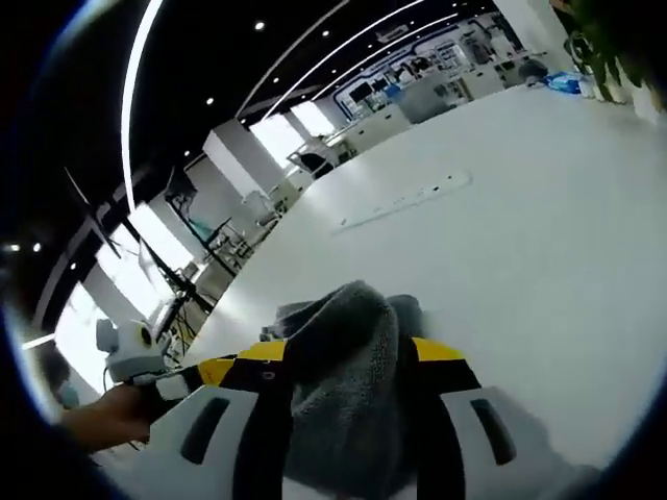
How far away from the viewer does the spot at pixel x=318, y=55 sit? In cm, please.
372.8
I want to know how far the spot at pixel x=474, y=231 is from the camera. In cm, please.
21.3
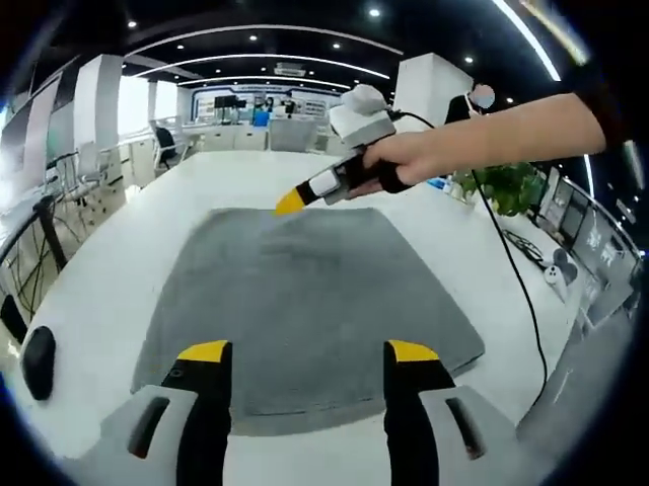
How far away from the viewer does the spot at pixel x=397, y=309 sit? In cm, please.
23.3
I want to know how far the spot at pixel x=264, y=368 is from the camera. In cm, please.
15.6
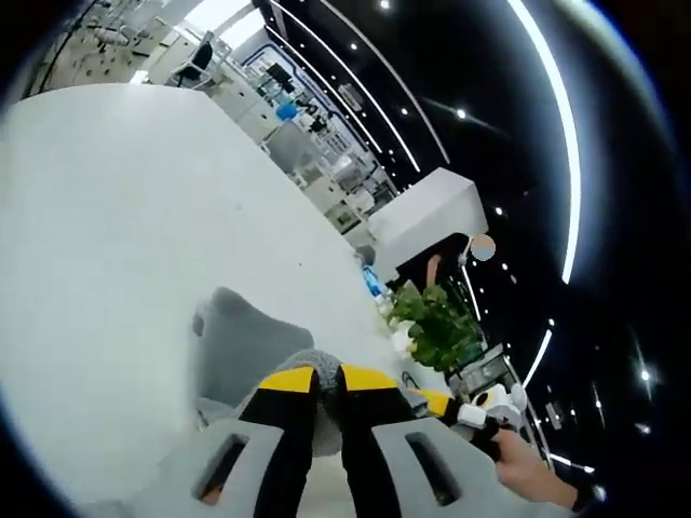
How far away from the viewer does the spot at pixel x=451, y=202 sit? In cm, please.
321.2
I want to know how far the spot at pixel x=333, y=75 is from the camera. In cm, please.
467.7
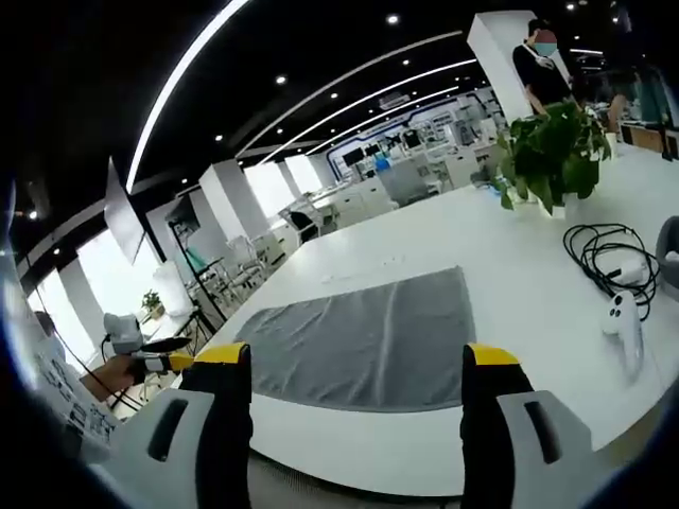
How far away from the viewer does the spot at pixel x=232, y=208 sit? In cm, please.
414.3
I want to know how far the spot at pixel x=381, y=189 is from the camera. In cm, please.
278.3
